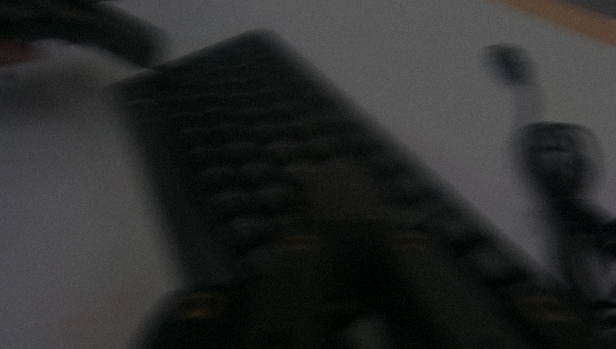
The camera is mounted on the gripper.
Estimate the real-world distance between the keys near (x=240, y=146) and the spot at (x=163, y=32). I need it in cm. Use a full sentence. Taking depth into account, the keys near (x=240, y=146) and the spot at (x=163, y=32) are 20.8 cm apart.
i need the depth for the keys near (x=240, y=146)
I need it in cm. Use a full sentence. From the lens, the keys near (x=240, y=146) are about 17.9 cm away.
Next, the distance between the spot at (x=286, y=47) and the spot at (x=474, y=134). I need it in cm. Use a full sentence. A string stretched from the spot at (x=286, y=47) to the spot at (x=474, y=134) would measure 17.2 cm.
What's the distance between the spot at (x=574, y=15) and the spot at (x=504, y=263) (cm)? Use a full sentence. distance from the spot at (x=574, y=15) to the spot at (x=504, y=263) is roughly 29.3 cm
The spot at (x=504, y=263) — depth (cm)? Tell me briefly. The scene depth at the spot at (x=504, y=263) is 12.8 cm.
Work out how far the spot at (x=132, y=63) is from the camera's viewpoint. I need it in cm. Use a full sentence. Relative to the camera, the spot at (x=132, y=63) sits at a depth of 19.8 cm.
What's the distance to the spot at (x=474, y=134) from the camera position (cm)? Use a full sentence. In this image, the depth of the spot at (x=474, y=134) is roughly 20.5 cm.
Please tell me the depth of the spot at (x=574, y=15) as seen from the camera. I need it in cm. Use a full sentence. The distance from the camera to the spot at (x=574, y=15) is 28.8 cm.
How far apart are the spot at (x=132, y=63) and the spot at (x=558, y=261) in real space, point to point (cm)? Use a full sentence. The distance separating the spot at (x=132, y=63) and the spot at (x=558, y=261) is roughly 26.0 cm.
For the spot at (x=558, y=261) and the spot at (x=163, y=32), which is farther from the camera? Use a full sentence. Out of the spot at (x=558, y=261) and the spot at (x=163, y=32), the one further from the camera is the spot at (x=163, y=32).
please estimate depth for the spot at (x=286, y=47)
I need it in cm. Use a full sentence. The spot at (x=286, y=47) lies at roughly 28.2 cm from the camera.
